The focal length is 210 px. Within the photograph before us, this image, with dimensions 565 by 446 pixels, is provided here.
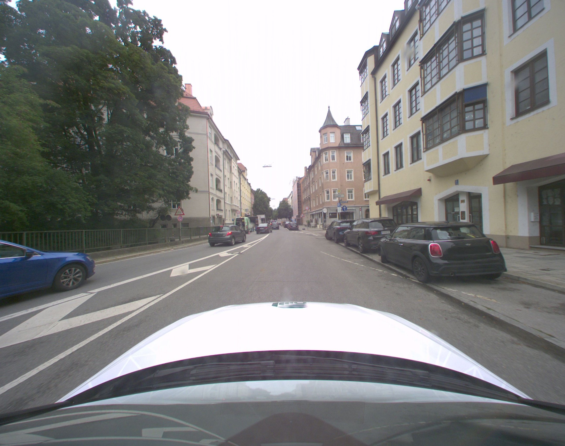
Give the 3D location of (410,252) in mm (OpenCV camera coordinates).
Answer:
(3266, 790, 5568)

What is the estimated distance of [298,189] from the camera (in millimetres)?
74152

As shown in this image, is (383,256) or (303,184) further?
(303,184)

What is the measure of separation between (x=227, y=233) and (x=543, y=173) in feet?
47.5

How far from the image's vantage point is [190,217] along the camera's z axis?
103 ft

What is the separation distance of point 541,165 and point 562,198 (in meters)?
1.58

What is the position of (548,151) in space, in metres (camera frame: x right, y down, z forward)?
(8.93, -2.37, 7.20)

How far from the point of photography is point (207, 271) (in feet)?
22.2

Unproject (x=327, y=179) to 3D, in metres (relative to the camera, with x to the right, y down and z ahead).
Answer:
(8.07, -8.10, 41.08)

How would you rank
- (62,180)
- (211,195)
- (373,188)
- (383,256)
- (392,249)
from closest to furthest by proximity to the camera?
1. (392,249)
2. (383,256)
3. (62,180)
4. (373,188)
5. (211,195)

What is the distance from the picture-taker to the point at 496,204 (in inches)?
352

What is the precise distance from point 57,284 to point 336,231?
13.3 meters

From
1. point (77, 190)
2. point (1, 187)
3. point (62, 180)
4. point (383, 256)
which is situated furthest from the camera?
point (77, 190)

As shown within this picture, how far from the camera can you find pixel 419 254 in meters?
5.16

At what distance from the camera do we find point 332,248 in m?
12.1

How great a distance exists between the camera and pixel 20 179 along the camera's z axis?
35.7 ft

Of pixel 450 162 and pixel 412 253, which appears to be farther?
pixel 450 162

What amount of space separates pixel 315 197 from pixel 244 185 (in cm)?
2997

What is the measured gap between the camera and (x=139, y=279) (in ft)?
19.8

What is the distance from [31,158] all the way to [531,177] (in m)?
17.8

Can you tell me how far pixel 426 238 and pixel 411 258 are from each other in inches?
26.2

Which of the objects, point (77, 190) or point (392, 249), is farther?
point (77, 190)

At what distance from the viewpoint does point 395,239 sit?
661 cm
